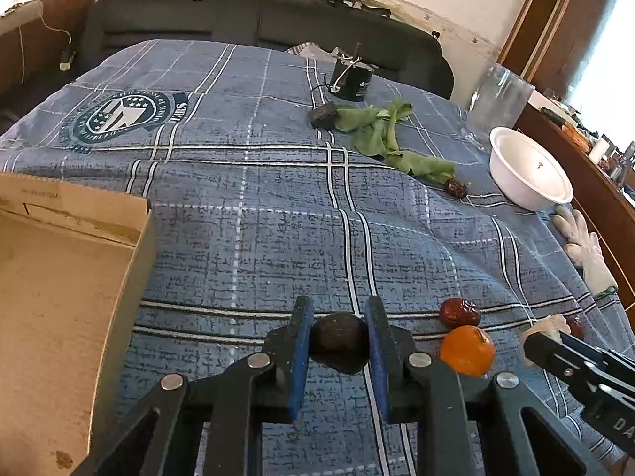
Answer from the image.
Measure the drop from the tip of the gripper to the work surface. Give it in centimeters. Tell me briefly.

The tips are 3.0 cm up.

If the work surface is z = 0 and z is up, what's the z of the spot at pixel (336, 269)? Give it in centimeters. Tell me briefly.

Its height is 0.0 cm.

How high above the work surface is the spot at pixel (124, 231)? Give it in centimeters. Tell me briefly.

Its height is 1.6 cm.

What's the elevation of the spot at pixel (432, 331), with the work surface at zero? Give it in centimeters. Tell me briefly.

Its height is 0.0 cm.

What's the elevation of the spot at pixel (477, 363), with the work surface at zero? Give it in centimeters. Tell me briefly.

Its height is 2.1 cm.

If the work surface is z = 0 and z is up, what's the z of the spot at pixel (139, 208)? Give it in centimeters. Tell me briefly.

Its height is 3.5 cm.

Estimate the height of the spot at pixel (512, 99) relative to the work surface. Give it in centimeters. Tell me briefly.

Its height is 10.0 cm.

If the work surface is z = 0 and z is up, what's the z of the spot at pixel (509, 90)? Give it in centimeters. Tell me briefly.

It's 11.0 cm up.

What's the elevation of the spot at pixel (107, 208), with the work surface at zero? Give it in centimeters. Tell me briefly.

It's 3.0 cm up.

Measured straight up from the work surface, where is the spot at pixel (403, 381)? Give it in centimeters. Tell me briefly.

It's 7.5 cm up.

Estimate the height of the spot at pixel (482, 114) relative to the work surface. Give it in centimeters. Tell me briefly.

It's 4.9 cm up.

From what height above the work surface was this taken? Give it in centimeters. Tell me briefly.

The camera is at 14.4 cm.

